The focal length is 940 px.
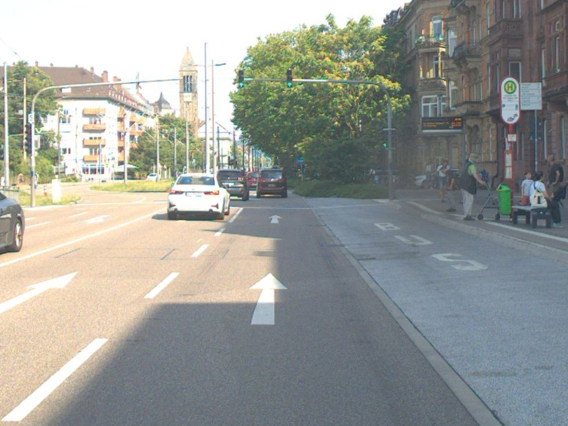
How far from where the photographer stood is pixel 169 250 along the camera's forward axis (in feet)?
62.7

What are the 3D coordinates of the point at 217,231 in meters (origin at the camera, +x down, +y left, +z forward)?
(0.45, 1.75, 25.06)

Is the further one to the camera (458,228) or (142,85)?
(142,85)

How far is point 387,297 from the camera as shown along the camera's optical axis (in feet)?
39.0

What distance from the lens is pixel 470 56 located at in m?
59.7

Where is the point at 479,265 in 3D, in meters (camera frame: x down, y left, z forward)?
(0.78, -3.01, 14.50)

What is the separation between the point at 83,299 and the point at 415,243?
9509mm

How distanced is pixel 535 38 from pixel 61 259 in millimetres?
35570

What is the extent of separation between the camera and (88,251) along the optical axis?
61.4 ft

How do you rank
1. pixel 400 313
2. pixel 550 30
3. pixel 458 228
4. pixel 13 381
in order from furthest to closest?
pixel 550 30, pixel 458 228, pixel 400 313, pixel 13 381

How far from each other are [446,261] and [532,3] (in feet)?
116

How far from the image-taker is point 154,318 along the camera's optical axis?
1025cm

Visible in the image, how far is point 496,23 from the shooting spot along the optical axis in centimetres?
4954

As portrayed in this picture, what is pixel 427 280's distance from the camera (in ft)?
42.5

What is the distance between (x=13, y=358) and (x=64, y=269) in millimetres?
7628

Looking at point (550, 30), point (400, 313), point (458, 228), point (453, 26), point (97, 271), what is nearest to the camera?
point (400, 313)

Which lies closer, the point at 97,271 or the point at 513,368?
the point at 513,368

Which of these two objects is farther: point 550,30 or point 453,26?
point 453,26

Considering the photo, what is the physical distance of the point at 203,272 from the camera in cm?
1488

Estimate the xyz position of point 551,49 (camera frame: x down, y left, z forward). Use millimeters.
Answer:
(-6729, -11564, 40269)

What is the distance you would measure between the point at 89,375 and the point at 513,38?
44.6 m

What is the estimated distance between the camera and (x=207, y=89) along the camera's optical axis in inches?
2582

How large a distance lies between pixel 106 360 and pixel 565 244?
33.5ft
